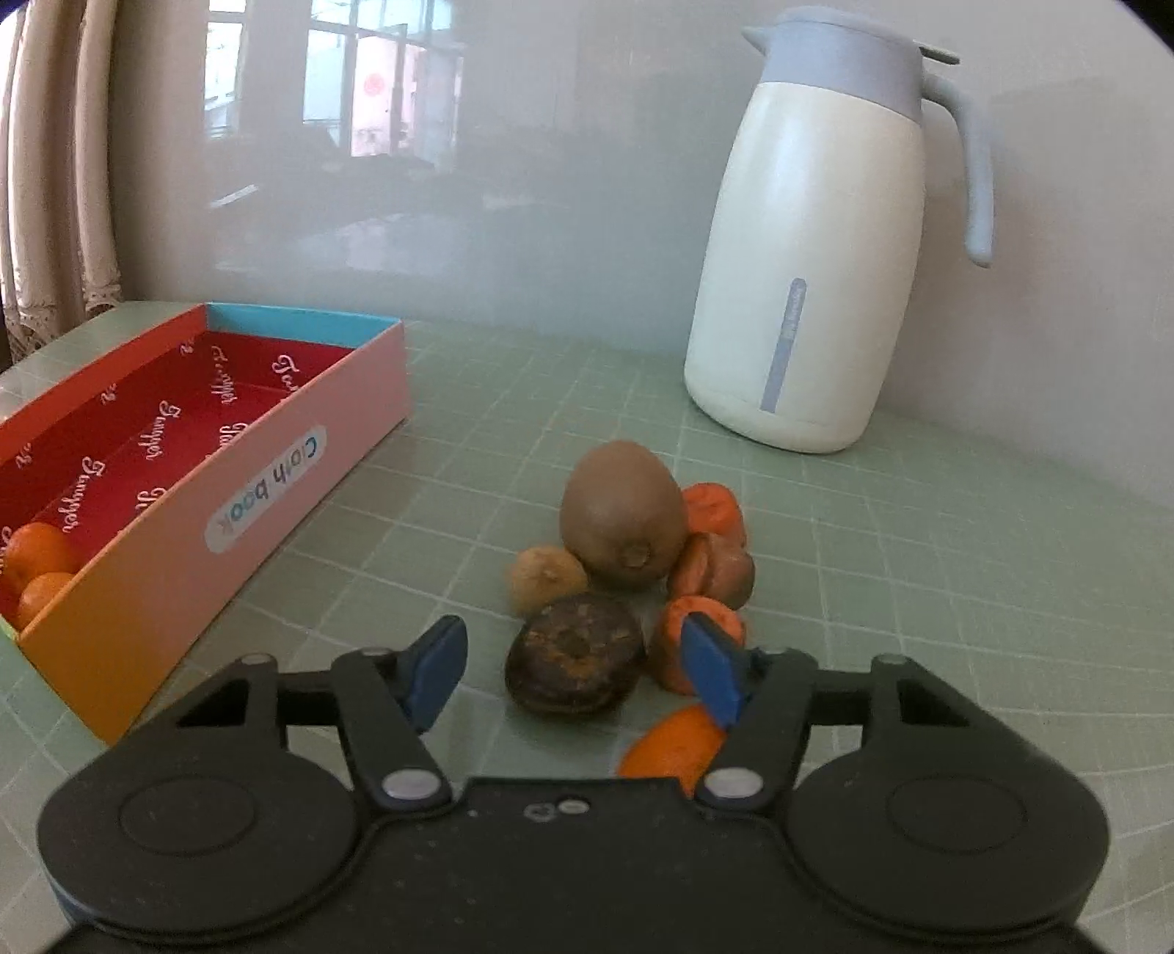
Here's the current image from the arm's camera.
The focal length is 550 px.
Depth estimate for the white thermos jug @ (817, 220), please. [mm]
233 mm.
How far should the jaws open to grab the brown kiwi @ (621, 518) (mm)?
50 mm.
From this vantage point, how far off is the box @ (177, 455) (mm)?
245 mm.
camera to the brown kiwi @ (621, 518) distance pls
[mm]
186 mm.
